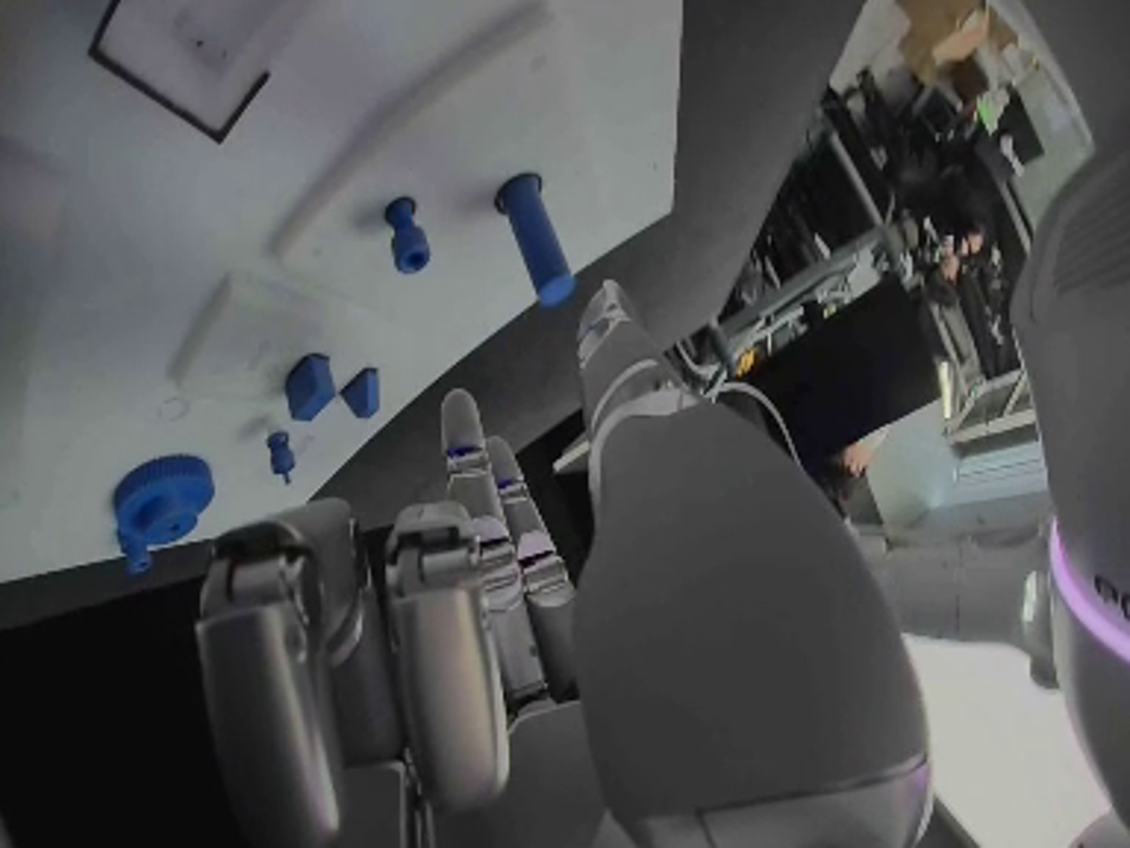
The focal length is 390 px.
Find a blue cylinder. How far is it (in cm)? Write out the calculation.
Pixel: (519, 198)
Endpoints: (513, 177), (555, 303)
Size in the image = √((555 - 513)² + (303 - 177)²) = 133 px
Physical size ≈ 4.8 cm
Distance from the camera = focal length × physical size / size in the image = 390 × 4.8 / 133 = 14.1 cm
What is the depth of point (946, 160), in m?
1.718
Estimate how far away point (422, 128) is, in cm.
9.8
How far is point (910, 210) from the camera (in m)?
2.035
